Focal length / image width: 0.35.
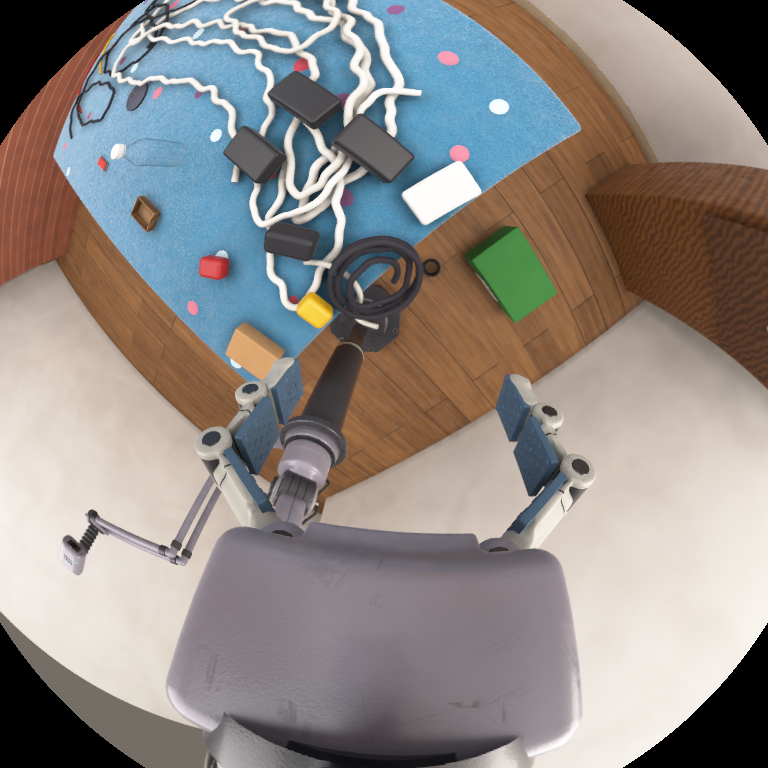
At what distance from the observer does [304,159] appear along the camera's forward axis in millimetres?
391

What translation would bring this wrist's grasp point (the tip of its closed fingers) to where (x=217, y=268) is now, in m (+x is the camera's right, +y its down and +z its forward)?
(-0.374, -0.253, 0.343)

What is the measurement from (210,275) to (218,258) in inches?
1.66

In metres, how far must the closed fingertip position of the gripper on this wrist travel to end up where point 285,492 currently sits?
0.436

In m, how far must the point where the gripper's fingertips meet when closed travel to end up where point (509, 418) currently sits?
0.057

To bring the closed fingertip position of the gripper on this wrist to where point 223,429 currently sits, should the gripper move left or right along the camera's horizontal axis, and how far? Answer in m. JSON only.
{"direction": "left", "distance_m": 0.068}

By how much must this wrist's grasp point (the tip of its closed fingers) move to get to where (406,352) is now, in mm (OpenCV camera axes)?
(113, -170, 1327)

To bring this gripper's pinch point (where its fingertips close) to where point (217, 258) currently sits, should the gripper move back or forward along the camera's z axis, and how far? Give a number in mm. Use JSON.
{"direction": "forward", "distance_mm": 342}

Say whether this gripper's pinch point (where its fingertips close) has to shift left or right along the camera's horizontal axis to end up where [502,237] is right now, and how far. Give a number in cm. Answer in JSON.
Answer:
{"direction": "right", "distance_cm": 47.5}

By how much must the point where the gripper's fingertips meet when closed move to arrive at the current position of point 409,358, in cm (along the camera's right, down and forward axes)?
(13.1, -13.9, 134.6)

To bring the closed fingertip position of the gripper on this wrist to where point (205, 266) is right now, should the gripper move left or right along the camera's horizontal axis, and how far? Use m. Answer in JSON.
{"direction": "left", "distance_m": 0.408}

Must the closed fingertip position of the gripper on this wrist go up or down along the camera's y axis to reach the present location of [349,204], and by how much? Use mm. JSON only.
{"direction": "up", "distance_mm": 344}

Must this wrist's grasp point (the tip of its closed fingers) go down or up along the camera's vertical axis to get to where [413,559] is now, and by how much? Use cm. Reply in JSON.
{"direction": "down", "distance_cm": 3.4}

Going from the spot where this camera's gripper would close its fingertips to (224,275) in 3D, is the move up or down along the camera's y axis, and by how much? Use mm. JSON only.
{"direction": "up", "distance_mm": 246}

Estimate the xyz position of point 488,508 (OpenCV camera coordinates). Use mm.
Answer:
(510, 608, 1169)

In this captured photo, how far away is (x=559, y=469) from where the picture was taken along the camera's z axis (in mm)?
81

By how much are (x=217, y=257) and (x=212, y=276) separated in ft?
0.149

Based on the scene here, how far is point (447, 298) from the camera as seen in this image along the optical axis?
50.40 inches

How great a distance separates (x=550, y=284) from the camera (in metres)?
1.001

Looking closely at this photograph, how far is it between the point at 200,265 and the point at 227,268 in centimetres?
6.7
